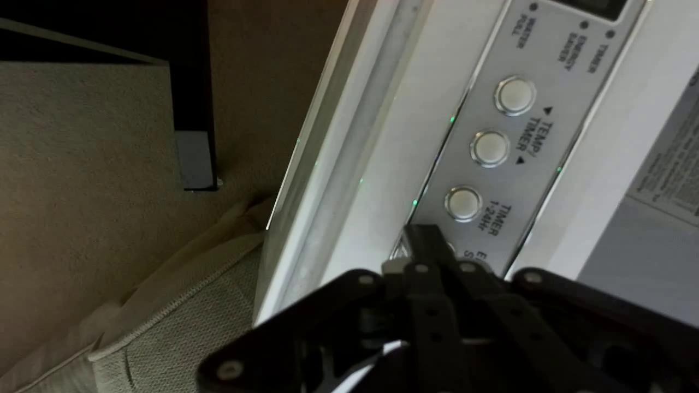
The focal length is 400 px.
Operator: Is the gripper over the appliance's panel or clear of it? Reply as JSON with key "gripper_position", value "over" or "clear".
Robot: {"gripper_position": "over"}
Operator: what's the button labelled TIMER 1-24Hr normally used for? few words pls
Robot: Setting the timer in hours
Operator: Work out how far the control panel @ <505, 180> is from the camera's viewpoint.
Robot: 6.6 inches.
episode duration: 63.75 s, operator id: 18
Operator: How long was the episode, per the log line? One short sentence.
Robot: The episode lasted 63.75 s.
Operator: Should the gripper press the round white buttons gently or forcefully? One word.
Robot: Gently
